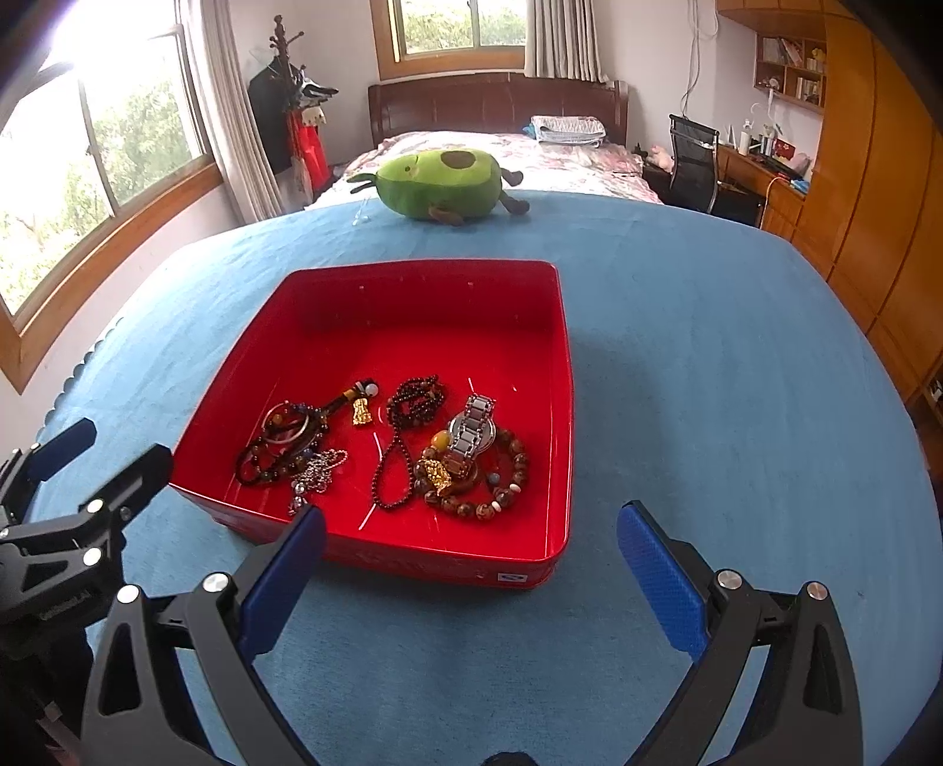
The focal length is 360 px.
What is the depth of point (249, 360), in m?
0.263
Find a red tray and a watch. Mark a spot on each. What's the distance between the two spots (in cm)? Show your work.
Red tray: pixel (486, 325), depth ≈ 32.8 cm
Watch: pixel (472, 429), depth ≈ 23.6 cm
Gap across the image ≈ 8.9 cm
Depth gap = 32.8 − 23.6 = 9.2 cm
Distance = √(gap across the image² + depth gap²) = √(8.9² + 9.2²) = 12.8 cm
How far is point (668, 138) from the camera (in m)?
1.839
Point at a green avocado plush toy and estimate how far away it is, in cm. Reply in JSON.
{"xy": [449, 187], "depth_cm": 42.5}
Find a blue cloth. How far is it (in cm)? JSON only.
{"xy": [735, 402], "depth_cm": 25.5}
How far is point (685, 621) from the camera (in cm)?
6.1
